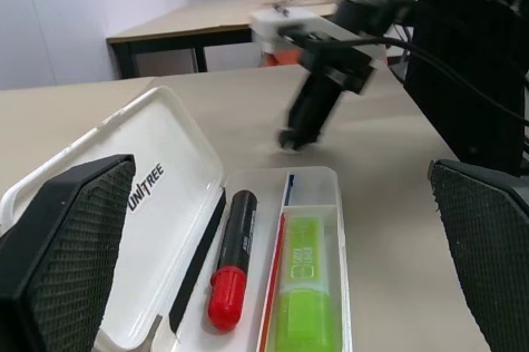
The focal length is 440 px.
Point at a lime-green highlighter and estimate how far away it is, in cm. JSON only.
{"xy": [305, 293], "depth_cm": 21.7}
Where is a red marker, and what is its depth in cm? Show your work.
Location: (229, 260)
Opposite edges: (218, 258), (249, 263)
Size in pixels = √((249 - 218)² + (263 - 258)²) = 31 px
Actual size ≈ 1.8 cm
Depth = focal length · actual size / size in pixels = 440 · 1.8 / 31 = 25.5 cm
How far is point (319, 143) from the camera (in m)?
0.43
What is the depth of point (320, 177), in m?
0.34
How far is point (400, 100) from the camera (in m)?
0.53
